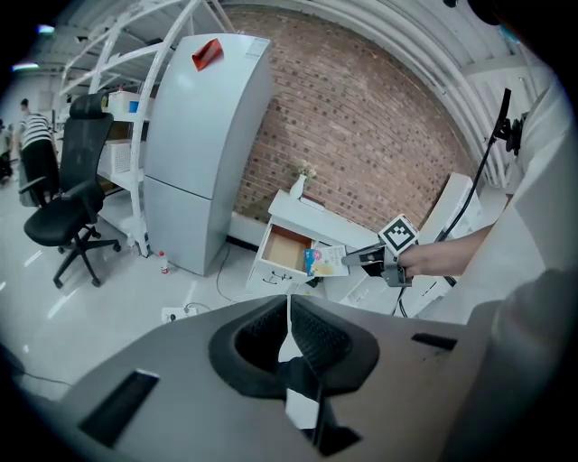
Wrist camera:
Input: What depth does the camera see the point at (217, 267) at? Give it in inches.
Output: Approximately 46.5 in.
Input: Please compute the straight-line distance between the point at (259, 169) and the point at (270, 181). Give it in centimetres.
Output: Somewhere around 16.2 cm.
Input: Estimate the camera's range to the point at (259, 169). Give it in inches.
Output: That's 49.0 in.
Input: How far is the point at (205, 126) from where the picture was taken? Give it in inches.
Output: Looks like 20.4 in.
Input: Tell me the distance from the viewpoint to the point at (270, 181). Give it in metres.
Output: 1.305 m or so.
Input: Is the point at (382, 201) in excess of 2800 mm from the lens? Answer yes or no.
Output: no
